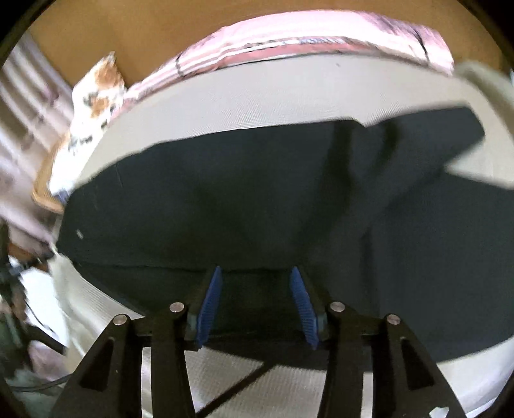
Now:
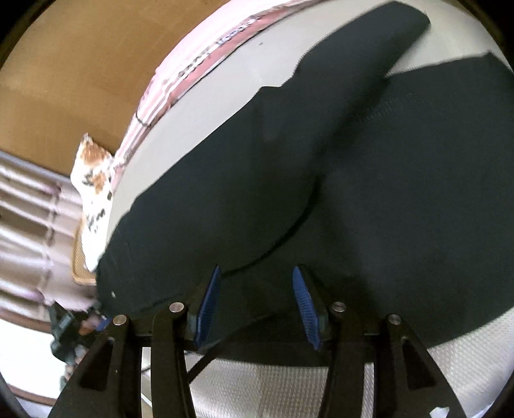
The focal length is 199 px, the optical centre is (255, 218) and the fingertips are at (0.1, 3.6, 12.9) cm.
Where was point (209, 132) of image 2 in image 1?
[264, 123]
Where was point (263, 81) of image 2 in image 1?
[334, 103]
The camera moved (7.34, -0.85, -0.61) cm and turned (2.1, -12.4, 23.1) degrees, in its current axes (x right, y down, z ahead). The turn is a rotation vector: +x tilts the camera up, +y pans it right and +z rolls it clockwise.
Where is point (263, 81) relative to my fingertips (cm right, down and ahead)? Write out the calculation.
In image 1: (334, 103)
Lens distortion: too large to triangulate
Depth: about 21.1 cm
Right of the camera: about 0.9 cm
Down from the camera: about -17.6 cm
From the fingertips = (right, down, depth) - fingertips = (0.9, -17.6, 21.1) - (0.1, 3.6, 12.9) = (0.8, -21.2, 8.2) cm
Between the fingers? no
